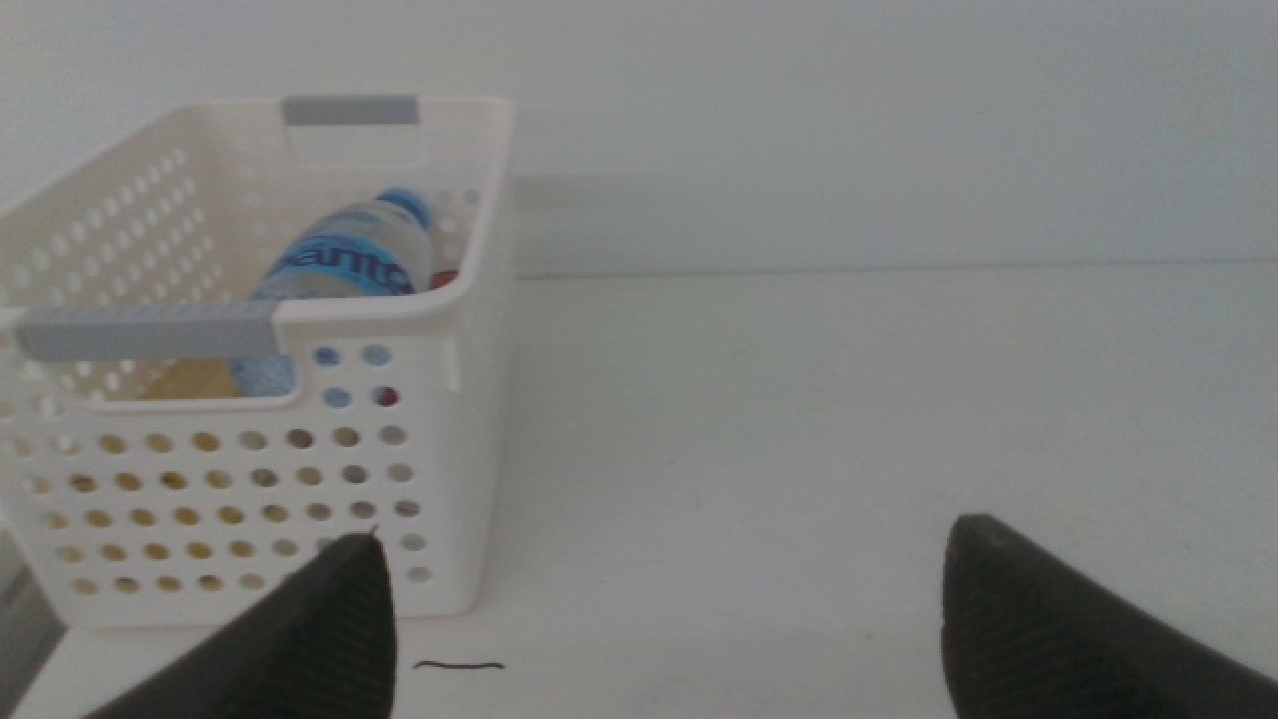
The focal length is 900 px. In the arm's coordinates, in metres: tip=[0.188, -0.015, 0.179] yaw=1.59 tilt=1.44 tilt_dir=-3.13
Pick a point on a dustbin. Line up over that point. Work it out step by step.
Dustbin: pixel (430, 428)
Going straight down, the gripper lands: below the image
Error right in the image ~ -0.071 m
Error up in the image ~ 0.162 m
Image right, in the arm's axes = (cos(yaw), sin(yaw)) = (cos(1.59), sin(1.59)) = (-0.019, 1.000)
Image up, in the arm's axes = (-sin(yaw), cos(yaw)) = (-1.000, -0.019)
Move = error right * image right + error up * image up = -0.071 * (-0.019, 1.000) + 0.162 * (-1.000, -0.019) = (-0.161, -0.074) m
New position = tip + move = (0.188, -0.015) + (-0.161, -0.074) = (0.027, -0.089) m
Distance to move = sqrt((-0.161)**2 + (-0.074)**2) = 0.177 m
Lined up already (within 0.02 m)? 0.177 >= 0.02, so no
